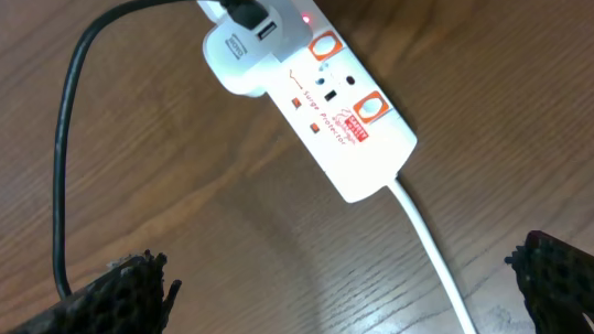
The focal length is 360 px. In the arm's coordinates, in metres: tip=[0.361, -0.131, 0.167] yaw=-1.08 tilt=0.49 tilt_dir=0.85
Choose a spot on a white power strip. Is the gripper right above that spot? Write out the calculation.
White power strip: pixel (336, 124)
Where the gripper would land: (372, 198)
Error right in the image ≈ -0.023 m
Error up in the image ≈ 0.054 m
Image right, in the arm's axes = (cos(yaw), sin(yaw)) = (cos(-1.08), sin(-1.08)) = (0.471, -0.882)
Image up, in the arm's axes = (-sin(yaw), cos(yaw)) = (0.882, 0.471)
Move = error right × image right + error up × image up = -0.023 × (0.471, -0.882) + 0.054 × (0.882, 0.471) = (0.037, 0.046) m
Goal = tip + move = (0.361, -0.131) + (0.037, 0.046) = (0.398, -0.085) m
Distance to move = √(0.037² + 0.046²) = 0.059 m
Lined up (within 0.02 m)? 0.059 ≥ 0.02, so no
